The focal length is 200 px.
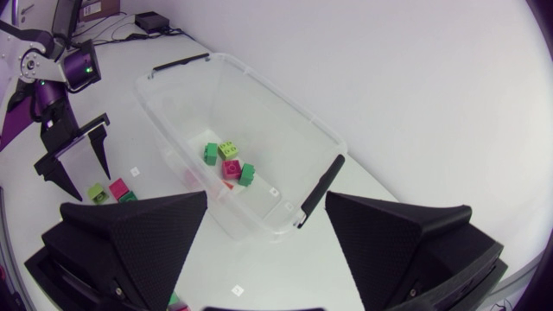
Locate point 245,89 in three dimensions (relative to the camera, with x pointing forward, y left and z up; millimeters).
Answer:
(337, 40, 100)

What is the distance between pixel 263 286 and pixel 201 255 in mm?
113

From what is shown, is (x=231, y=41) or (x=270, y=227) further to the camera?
(x=231, y=41)

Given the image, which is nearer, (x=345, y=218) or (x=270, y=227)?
(x=345, y=218)

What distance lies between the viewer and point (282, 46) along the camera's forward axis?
0.53 m

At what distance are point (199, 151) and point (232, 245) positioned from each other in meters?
0.20

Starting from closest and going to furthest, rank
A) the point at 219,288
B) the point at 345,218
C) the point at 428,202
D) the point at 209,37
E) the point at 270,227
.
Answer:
the point at 345,218, the point at 270,227, the point at 219,288, the point at 428,202, the point at 209,37

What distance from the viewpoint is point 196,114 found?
1.229ft

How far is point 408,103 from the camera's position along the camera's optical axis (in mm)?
389

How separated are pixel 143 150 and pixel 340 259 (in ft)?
1.51

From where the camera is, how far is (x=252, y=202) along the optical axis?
0.36 metres

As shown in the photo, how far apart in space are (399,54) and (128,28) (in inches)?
45.61

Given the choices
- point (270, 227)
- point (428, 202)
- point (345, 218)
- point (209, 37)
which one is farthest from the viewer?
point (209, 37)

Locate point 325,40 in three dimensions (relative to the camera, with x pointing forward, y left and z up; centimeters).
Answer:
(45.0, -14.9, 27.8)

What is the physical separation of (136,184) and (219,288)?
234 millimetres

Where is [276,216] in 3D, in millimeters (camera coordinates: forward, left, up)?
(357, -14, -134)

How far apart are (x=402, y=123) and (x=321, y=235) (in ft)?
1.12

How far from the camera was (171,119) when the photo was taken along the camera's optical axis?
12.78 inches

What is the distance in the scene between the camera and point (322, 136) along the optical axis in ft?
0.94

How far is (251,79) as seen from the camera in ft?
1.06

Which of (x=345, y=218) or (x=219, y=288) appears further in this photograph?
(x=219, y=288)

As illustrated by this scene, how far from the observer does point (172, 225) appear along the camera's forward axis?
0.06 metres

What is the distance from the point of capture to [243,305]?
0.764 feet
